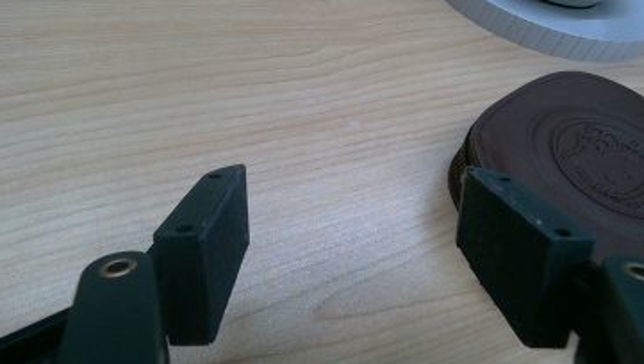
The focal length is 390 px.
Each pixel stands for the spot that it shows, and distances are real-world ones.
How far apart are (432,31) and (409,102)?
0.073 m

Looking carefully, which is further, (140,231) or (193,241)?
(140,231)

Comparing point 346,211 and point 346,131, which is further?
point 346,131

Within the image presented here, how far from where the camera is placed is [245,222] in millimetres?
101

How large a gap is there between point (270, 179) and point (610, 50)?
23.4 cm

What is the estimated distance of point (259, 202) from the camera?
0.476 ft

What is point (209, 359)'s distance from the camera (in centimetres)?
11.2

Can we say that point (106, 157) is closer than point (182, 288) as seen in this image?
No

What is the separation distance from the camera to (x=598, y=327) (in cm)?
6.4

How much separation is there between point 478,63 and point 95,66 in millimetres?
202

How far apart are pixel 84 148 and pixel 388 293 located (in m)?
0.125

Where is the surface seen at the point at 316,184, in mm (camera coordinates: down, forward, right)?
(1, 154, -2)

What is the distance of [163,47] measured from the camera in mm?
188

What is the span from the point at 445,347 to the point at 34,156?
0.159m

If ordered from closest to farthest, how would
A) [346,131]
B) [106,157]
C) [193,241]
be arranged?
[193,241] → [106,157] → [346,131]

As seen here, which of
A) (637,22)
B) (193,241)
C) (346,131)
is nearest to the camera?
(193,241)

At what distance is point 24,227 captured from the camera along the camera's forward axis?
125mm

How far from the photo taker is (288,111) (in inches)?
6.91

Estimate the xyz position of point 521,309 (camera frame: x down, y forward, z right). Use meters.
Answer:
(0.025, 0.077, 0.039)

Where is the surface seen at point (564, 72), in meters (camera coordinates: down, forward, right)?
(-0.050, 0.175, 0.110)

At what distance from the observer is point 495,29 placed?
24.5 cm

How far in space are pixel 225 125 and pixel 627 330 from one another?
14.5 centimetres

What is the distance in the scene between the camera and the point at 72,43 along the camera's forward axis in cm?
17.9
